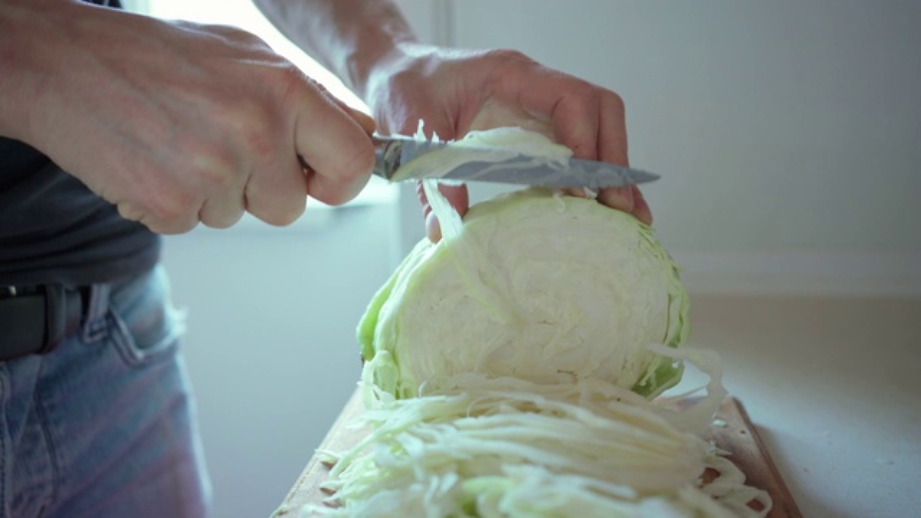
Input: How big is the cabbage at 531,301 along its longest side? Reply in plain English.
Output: Around 18.0 centimetres, longest side.
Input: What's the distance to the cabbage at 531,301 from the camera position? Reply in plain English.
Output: The camera is 75.2 centimetres from the cabbage at 531,301.
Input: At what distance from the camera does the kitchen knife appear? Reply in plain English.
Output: Close to 71.9 centimetres.
